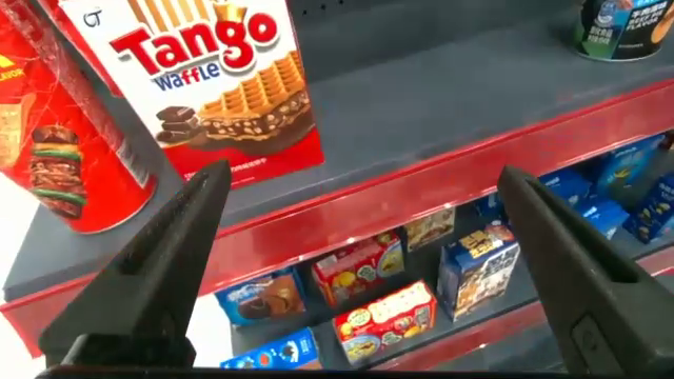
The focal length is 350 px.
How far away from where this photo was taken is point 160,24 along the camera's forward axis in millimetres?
154

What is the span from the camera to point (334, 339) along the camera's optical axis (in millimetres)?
519

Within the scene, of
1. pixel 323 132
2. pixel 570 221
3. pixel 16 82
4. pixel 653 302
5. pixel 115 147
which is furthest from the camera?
pixel 323 132

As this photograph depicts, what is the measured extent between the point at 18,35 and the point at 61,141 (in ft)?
0.18

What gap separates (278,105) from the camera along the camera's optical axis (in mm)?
199

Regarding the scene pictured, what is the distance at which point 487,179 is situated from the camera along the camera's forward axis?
24.6 cm

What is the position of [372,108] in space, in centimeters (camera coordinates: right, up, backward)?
(2.9, 6.9, -27.9)

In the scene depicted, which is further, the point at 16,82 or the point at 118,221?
the point at 118,221

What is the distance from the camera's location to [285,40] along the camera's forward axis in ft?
0.57

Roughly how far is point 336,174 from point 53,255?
0.625ft

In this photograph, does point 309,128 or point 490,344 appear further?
point 490,344

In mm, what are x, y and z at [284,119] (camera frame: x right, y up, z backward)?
(-31, 45, -206)

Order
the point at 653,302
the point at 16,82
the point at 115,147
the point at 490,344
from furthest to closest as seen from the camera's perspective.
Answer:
the point at 490,344
the point at 115,147
the point at 16,82
the point at 653,302

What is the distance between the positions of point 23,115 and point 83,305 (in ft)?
0.53

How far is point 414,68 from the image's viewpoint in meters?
0.31

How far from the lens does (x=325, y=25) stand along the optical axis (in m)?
0.41

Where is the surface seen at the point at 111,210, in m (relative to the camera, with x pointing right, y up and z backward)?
(-0.146, -0.010, -0.221)

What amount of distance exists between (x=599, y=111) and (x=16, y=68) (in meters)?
0.36

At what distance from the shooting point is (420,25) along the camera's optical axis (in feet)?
1.24

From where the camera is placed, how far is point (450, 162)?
23.3 cm

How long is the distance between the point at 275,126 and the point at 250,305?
414 mm

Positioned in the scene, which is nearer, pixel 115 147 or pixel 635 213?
pixel 115 147

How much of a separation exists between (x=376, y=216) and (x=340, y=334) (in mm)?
288
